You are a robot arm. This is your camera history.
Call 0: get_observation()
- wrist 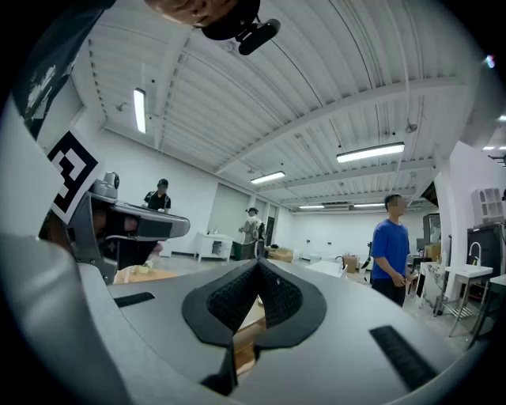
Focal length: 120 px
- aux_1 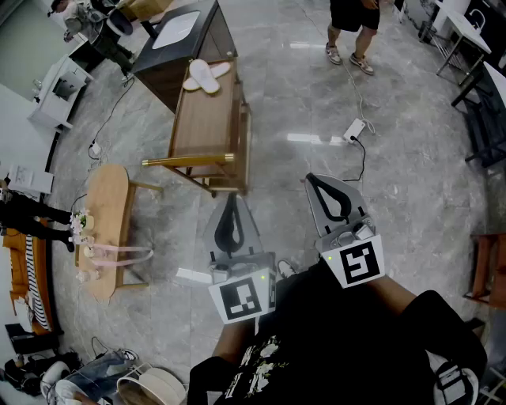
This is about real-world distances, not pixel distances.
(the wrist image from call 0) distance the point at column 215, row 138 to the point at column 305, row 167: 2.2 meters
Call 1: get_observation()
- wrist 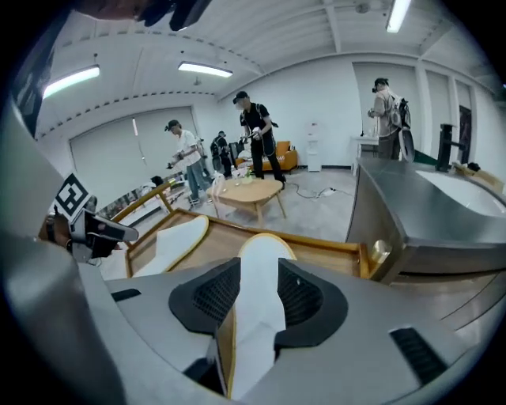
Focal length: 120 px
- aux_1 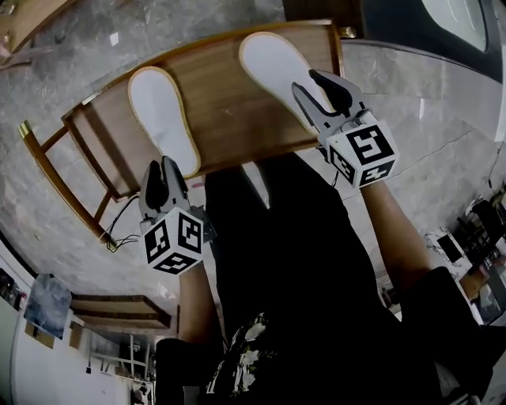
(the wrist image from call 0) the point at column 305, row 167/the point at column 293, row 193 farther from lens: the point at column 293, row 193
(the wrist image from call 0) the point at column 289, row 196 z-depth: 5.2 meters
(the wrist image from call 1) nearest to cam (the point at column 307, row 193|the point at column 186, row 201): the point at column 307, row 193
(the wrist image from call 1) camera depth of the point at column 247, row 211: 1.7 meters
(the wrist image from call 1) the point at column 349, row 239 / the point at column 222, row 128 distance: 4.6 meters
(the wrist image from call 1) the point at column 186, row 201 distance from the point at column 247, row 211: 1.5 meters
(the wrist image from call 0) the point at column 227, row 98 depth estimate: 1.4 meters
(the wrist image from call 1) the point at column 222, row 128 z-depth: 3.7 meters
